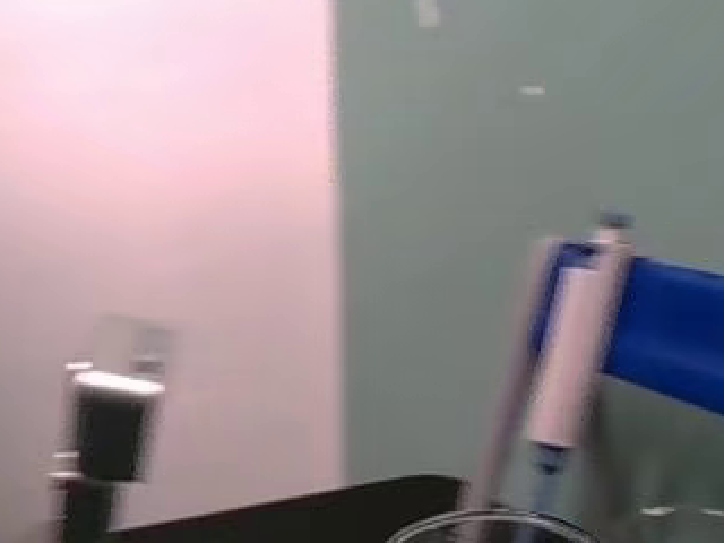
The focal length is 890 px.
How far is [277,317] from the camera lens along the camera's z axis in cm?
109.7

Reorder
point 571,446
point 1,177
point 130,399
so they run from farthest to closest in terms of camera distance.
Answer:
1. point 1,177
2. point 571,446
3. point 130,399

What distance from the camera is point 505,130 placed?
0.770 meters

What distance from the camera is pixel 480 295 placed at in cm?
82.7

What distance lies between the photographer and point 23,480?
40.83 inches

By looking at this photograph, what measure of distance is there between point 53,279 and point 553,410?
0.680 m

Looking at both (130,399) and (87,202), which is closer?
(130,399)

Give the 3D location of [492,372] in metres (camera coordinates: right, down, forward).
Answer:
(0.121, 0.093, 0.815)

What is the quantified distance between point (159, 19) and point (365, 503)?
0.559 metres

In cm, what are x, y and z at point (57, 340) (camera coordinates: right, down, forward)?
(-33.5, 7.9, 102.1)

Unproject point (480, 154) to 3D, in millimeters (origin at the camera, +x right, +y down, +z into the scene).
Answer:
(108, -104, 810)

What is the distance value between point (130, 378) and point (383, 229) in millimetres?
739

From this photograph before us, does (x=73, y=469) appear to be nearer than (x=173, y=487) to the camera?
Yes

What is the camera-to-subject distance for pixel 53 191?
99.4 cm

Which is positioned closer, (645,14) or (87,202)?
(645,14)

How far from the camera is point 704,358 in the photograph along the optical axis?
440 mm

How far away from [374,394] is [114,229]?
0.346 meters

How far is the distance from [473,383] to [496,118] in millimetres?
248

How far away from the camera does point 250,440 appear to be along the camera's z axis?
111.4cm

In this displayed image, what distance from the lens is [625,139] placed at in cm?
63.4

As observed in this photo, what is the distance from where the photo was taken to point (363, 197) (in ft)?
3.417

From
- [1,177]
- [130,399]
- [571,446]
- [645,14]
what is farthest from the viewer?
[1,177]

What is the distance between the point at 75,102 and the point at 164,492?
45.9cm
